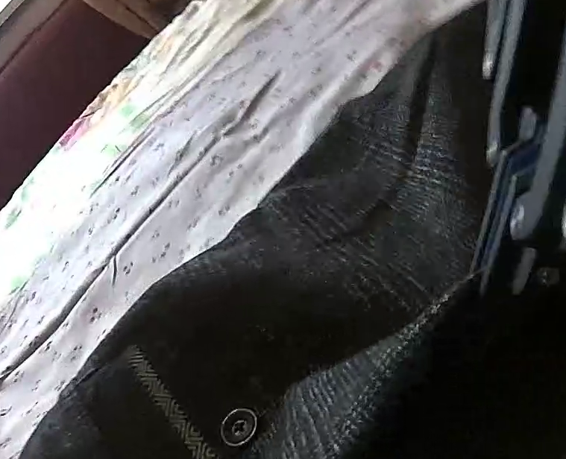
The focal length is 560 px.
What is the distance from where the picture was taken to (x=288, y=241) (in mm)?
215

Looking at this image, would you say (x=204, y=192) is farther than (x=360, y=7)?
No

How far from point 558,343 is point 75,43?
2.19 metres

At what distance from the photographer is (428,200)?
0.20m

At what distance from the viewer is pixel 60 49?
1.98 m

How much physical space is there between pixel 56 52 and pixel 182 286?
2.08m

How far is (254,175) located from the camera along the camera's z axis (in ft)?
1.26

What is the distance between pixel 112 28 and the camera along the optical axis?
2024 millimetres

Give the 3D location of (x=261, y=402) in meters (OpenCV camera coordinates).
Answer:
(-0.007, 0.056, 0.174)

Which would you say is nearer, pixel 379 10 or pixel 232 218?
pixel 232 218

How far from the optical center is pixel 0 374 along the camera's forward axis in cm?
45.3

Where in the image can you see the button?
[237,426]

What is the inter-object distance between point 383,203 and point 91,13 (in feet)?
6.96

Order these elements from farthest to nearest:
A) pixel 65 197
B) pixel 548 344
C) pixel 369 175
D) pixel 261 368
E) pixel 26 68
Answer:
1. pixel 26 68
2. pixel 65 197
3. pixel 369 175
4. pixel 261 368
5. pixel 548 344

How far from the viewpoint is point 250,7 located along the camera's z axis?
2.433 feet

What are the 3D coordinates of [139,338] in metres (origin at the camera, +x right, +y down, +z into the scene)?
(-0.056, 0.042, 0.209)

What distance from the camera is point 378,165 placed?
0.755ft
